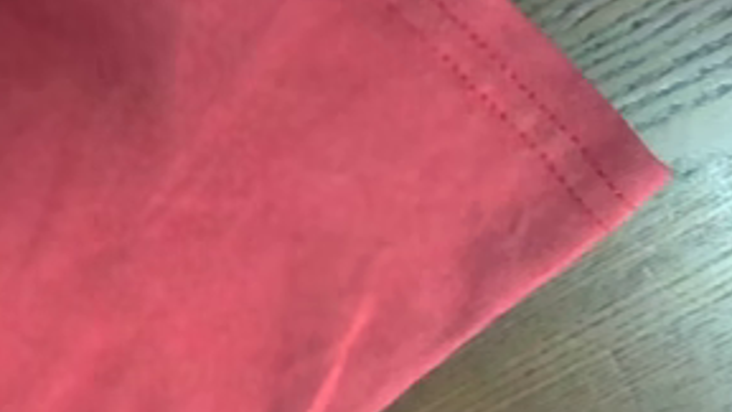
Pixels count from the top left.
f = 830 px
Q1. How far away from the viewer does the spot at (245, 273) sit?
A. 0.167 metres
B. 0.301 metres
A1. A. 0.167 metres

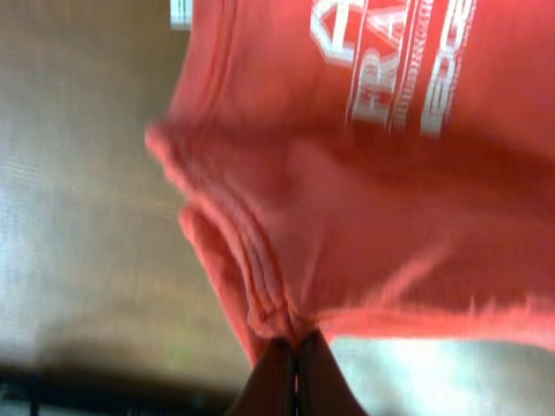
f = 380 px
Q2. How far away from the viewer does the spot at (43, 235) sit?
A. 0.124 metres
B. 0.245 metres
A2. B. 0.245 metres

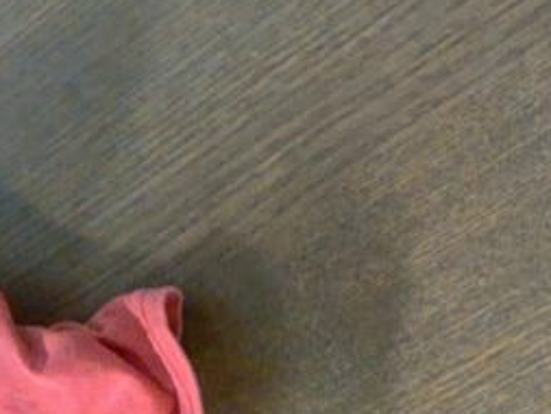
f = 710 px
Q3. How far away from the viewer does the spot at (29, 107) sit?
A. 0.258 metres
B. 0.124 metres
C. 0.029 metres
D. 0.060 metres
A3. A. 0.258 metres

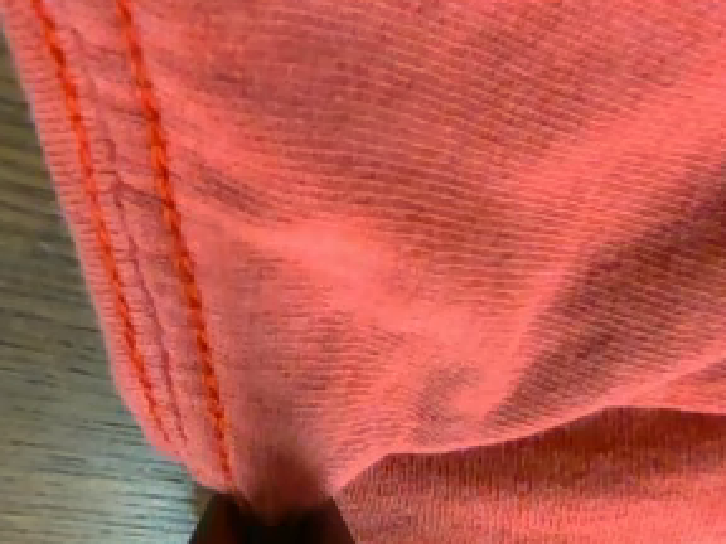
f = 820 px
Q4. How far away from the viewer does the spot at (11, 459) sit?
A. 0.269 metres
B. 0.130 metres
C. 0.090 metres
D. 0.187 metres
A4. C. 0.090 metres

